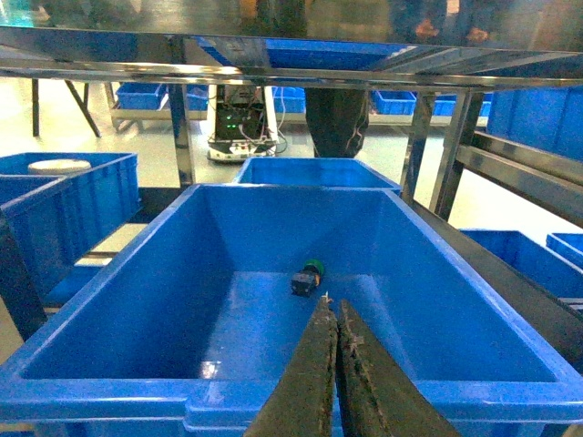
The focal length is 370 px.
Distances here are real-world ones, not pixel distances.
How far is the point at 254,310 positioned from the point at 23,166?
2.814 feet

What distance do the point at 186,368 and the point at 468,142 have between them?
2.912 ft

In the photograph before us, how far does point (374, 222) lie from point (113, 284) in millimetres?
464

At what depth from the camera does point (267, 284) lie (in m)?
0.650

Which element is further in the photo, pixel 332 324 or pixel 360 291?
pixel 360 291

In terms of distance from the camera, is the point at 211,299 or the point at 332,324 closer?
the point at 332,324

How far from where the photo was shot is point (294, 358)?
7.6cm

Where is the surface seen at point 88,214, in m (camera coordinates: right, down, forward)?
(-0.436, -0.023, 0.756)

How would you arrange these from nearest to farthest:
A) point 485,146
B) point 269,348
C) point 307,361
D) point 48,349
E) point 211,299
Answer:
point 307,361, point 48,349, point 269,348, point 211,299, point 485,146

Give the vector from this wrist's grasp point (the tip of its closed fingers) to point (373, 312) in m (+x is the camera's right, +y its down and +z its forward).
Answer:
(0.112, 0.117, 0.481)

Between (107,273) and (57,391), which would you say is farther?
(107,273)

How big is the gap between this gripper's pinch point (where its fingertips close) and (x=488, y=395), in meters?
0.163

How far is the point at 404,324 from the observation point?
1.652ft

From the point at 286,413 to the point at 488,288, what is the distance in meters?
0.313

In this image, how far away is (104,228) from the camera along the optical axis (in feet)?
2.733

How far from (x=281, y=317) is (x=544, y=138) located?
78.0cm

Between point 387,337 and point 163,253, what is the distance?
1.073 ft

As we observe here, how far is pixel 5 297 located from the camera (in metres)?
0.319

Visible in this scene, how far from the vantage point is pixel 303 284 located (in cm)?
60.9

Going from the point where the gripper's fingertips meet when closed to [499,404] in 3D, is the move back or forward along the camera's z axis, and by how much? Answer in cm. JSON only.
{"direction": "forward", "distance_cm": 10.1}

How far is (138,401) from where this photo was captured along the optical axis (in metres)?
0.196

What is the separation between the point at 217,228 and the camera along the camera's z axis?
660 mm

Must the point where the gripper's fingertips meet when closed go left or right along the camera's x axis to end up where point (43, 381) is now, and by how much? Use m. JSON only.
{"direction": "left", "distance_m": 0.154}

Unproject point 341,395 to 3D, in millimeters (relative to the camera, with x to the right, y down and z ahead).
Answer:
(10, 41, 87)

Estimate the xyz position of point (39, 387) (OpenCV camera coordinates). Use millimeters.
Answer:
(-144, 90, 202)

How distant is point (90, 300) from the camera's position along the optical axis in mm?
280

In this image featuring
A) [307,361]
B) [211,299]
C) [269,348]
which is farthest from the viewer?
[211,299]
